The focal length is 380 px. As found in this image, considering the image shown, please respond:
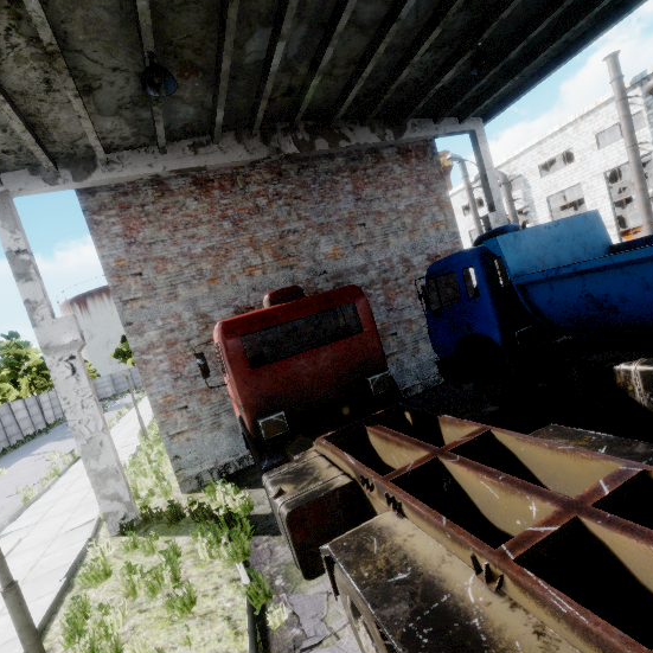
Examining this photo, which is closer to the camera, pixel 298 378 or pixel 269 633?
pixel 269 633

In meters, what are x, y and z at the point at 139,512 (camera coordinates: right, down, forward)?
(-4.50, 4.49, 9.08)

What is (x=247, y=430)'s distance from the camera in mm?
6534

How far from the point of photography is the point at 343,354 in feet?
23.1

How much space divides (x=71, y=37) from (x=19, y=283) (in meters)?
4.85

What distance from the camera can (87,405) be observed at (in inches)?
328

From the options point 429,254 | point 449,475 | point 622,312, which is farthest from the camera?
point 429,254

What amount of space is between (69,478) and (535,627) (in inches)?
702

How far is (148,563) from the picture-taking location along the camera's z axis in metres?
6.66

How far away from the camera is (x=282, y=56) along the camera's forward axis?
7.82 m

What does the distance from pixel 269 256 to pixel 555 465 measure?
8826 millimetres

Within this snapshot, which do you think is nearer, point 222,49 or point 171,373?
point 222,49

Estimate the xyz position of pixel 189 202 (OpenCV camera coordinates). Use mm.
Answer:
(-3549, -3198, 10062)

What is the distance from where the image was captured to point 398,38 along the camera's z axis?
8199 millimetres

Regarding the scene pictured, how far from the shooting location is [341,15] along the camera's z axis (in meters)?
6.89

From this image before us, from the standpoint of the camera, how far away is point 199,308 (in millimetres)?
9965

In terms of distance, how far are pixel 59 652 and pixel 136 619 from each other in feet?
3.28

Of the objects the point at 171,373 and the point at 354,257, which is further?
the point at 354,257

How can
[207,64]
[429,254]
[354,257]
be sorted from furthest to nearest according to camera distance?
[429,254], [354,257], [207,64]

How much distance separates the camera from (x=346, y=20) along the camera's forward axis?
7.03 m

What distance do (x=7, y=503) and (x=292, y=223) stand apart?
1467cm

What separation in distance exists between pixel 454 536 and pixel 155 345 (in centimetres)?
876

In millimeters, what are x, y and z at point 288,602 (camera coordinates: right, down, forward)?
(-468, 3410, 4557)
